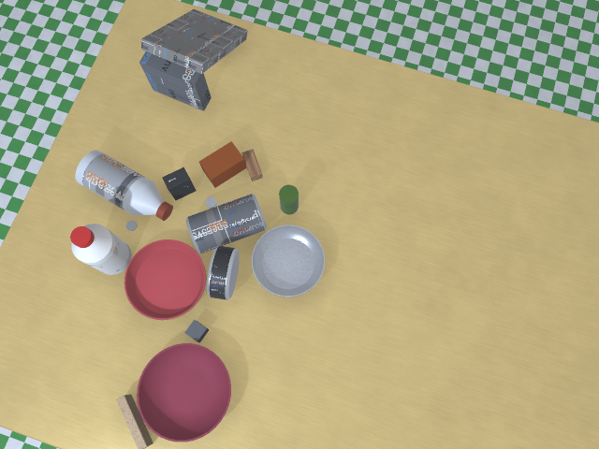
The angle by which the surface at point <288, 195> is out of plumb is 90 deg.
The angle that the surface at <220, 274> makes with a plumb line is 76 deg.
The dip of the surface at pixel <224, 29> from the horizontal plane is 33 deg.
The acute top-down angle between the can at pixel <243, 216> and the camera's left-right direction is 21 deg.
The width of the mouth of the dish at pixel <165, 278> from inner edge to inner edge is 130mm.
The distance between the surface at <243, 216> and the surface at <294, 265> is 122mm.
